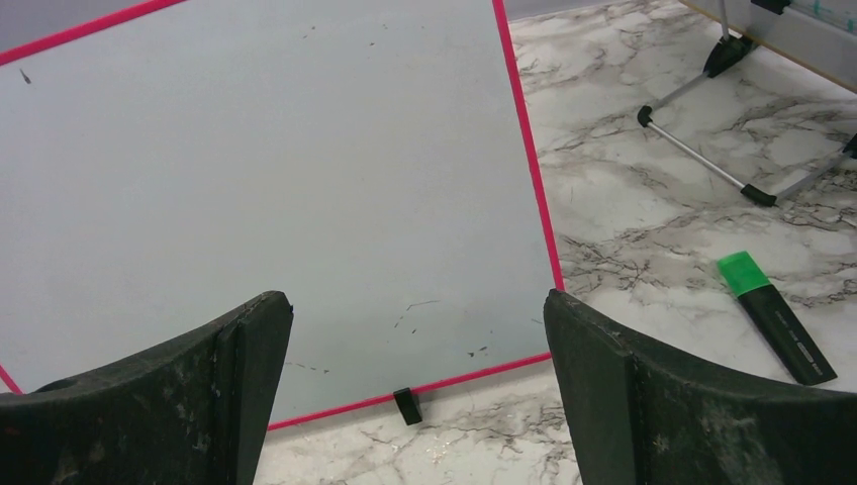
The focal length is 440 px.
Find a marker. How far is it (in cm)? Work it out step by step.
Location: (766, 307)
Opposite edges: (760, 331), (790, 309)
Size in pixels = √((790 − 760)² + (331 − 309)²) = 37 px
Physical size ≈ 2.6 cm
Depth = focal length × physical size / size in pixels = 440 × 2.6 / 37 = 30.9 cm
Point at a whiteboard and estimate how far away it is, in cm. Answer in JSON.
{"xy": [260, 146], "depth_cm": 27.0}
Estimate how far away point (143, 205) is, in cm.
27.8
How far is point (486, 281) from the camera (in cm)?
30.5
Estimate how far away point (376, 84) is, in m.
0.26
